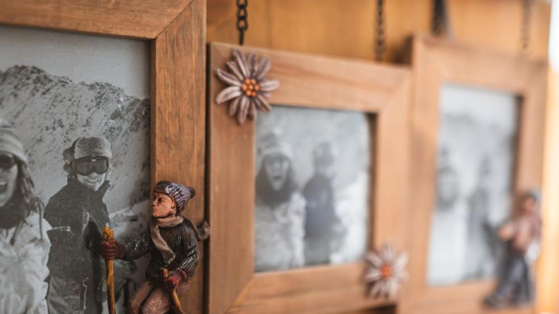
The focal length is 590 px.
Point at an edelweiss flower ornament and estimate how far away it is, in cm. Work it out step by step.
Pixel: (246, 85)
Endpoints: (243, 124), (248, 55)
Size in pixels = sqrt((248 - 243)**2 + (124 - 55)**2) = 69 px
Physical size ~ 3.5 cm
Depth = focal length * physical size / size in pixels = 590 * 3.5 / 69 = 29.9 cm
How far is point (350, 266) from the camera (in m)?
0.349
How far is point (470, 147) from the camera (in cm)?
40.4
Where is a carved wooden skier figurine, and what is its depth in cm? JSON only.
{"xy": [162, 255], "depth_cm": 27.4}
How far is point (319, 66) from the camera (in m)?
0.325
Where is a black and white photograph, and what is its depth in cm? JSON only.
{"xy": [40, 178], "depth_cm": 26.5}
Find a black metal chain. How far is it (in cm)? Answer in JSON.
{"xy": [380, 4], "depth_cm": 37.3}
